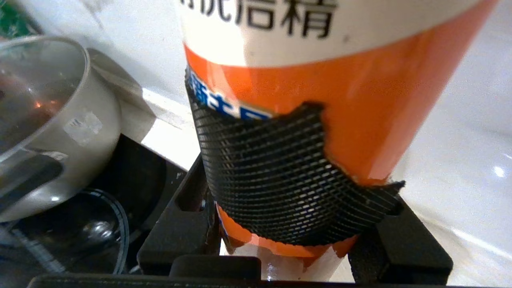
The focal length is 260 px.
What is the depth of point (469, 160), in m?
0.20
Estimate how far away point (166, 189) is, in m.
0.34
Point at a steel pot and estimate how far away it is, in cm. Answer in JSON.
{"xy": [43, 163], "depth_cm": 29.5}
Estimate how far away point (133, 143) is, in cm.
39.0
